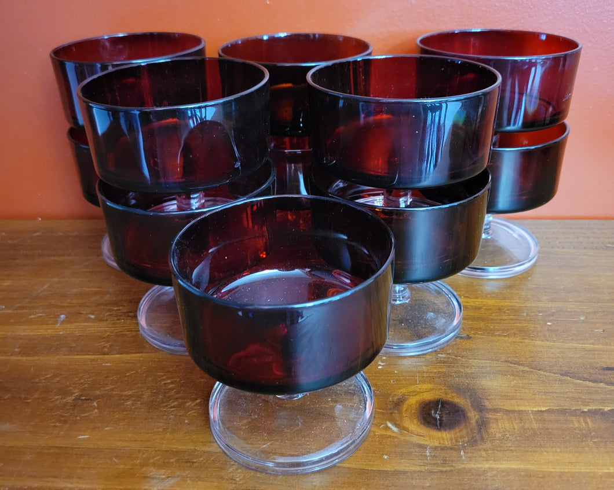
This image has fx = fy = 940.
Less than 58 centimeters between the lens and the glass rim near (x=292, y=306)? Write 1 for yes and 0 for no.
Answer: 1
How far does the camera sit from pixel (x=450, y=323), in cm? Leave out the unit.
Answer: 46.6
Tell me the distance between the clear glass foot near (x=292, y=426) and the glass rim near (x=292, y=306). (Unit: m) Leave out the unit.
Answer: 0.087
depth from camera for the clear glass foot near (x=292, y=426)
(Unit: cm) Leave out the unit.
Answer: 40.5
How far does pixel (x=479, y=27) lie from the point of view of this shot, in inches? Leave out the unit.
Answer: 20.7
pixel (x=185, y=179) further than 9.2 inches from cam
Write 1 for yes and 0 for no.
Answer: 1
